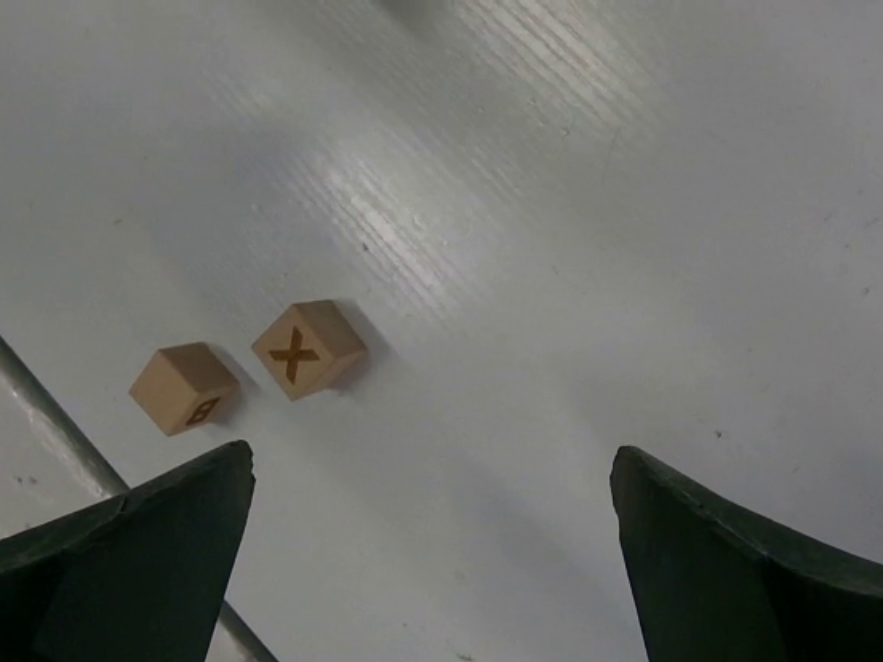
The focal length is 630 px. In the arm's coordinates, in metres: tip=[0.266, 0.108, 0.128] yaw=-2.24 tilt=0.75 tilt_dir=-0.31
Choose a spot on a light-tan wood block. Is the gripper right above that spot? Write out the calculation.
Light-tan wood block: at (186, 384)
Going straight down, the gripper lands at: (534, 375)
Offset right in the image ~ -0.152 m
Offset up in the image ~ -0.008 m
Image right, in the arm's axes = (cos(yaw), sin(yaw)) = (cos(-2.24), sin(-2.24)) = (-0.620, -0.784)
Image up, in the arm's axes = (-sin(yaw), cos(yaw)) = (0.784, -0.620)
Move = offset right * image right + offset up * image up = -0.152 * (-0.620, -0.784) + (-0.008) * (0.784, -0.620) = (0.088, 0.124) m
Goal = tip + move = (0.266, 0.108) + (0.088, 0.124) = (0.354, 0.232) m
Distance to move = sqrt(0.088**2 + 0.124**2) = 0.152 m
Lined up (within 0.02 m)? 0.152 >= 0.02, so no
